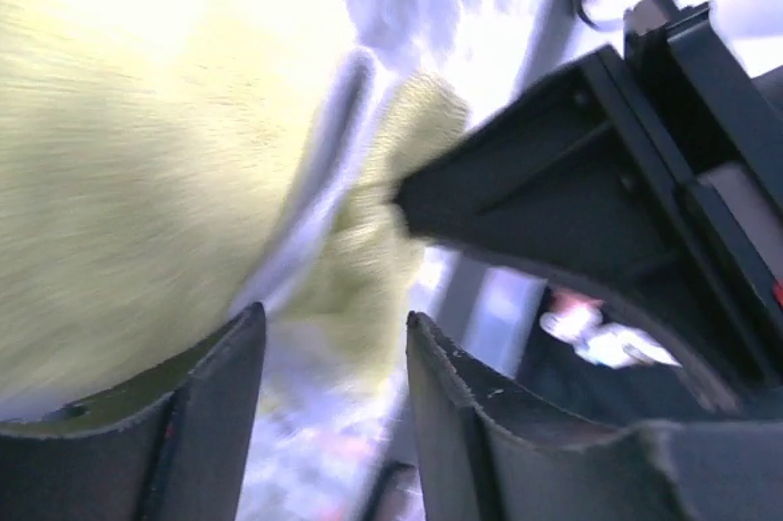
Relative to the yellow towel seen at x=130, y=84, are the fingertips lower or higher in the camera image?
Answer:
lower
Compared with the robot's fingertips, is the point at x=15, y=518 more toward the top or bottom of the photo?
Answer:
bottom
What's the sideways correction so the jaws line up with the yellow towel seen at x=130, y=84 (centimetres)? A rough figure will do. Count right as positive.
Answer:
-4
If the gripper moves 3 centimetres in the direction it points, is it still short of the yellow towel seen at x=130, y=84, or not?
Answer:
no
